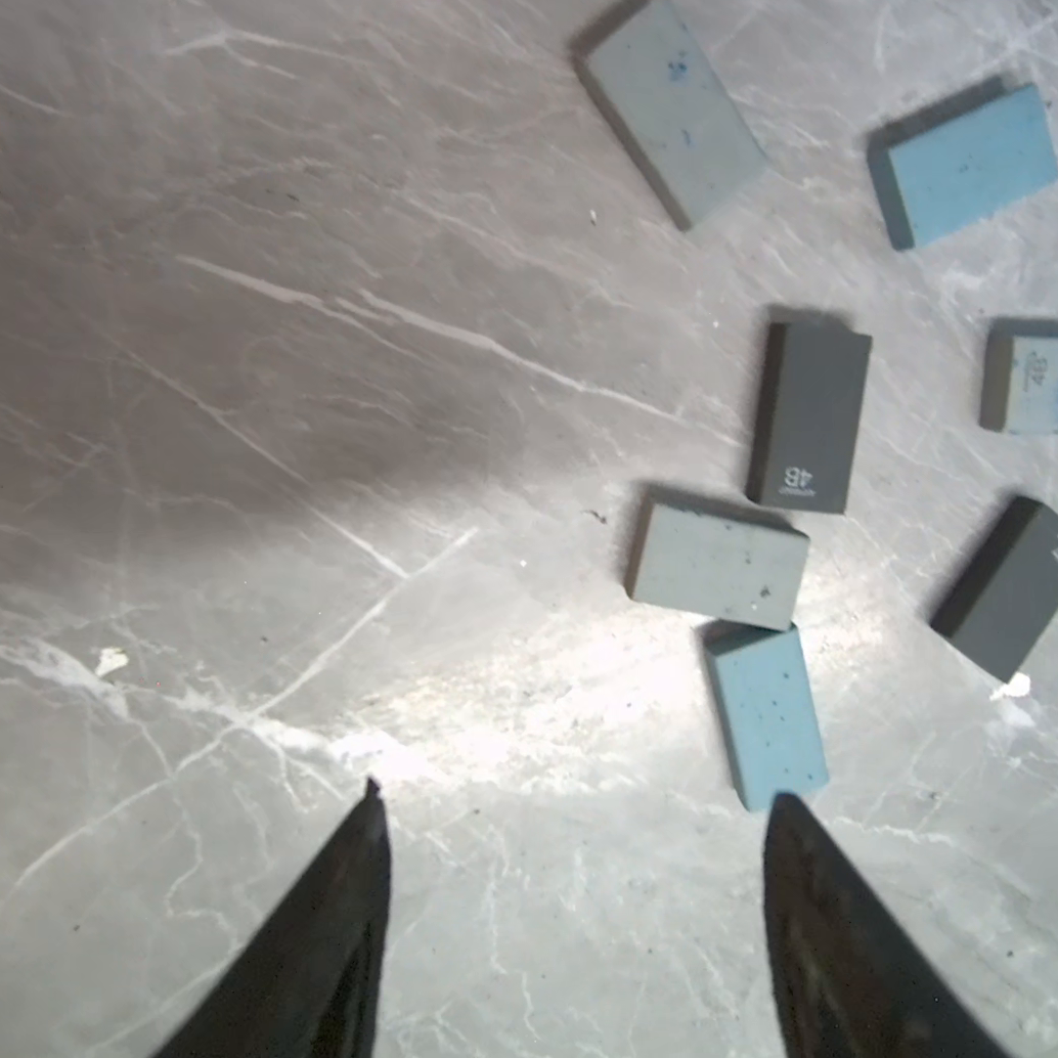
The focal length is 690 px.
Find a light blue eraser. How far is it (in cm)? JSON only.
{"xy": [767, 717], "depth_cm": 18.5}
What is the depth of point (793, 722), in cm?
18.6
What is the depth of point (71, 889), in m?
0.17
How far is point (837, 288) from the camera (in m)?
0.18
